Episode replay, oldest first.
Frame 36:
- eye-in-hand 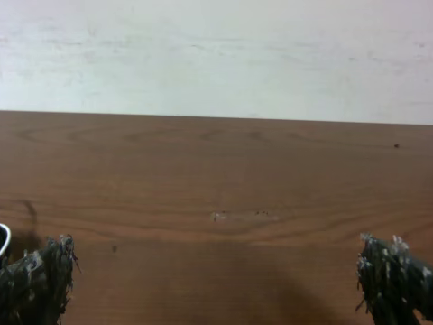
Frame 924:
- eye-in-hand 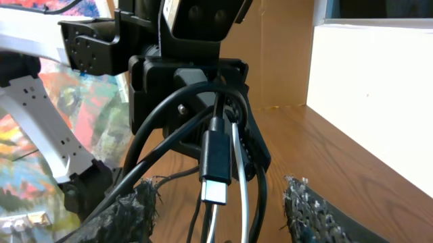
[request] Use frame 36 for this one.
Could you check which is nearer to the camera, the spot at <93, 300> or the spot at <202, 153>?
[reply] The spot at <93, 300>.
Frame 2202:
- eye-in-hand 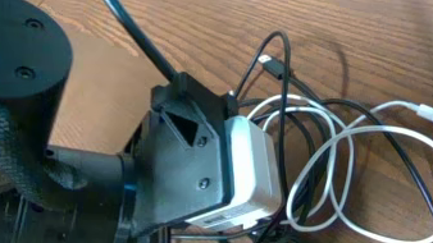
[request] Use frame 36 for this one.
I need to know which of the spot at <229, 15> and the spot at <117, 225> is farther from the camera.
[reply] The spot at <229, 15>.
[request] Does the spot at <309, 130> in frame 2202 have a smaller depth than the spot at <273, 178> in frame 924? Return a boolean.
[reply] True
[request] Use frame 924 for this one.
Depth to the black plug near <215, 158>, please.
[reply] 4.2 in.
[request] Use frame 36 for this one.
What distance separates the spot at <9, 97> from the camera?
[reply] 23.1 in.
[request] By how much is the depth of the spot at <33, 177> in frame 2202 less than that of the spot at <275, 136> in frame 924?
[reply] 25.3 in.
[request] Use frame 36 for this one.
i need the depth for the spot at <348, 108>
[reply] 24.3 in.
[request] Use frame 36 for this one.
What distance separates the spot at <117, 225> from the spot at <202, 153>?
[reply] 7.9 in.
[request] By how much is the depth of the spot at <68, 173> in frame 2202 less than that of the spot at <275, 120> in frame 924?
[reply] 28.6 in.
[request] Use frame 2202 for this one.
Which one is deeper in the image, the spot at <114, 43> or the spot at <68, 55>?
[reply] The spot at <114, 43>.
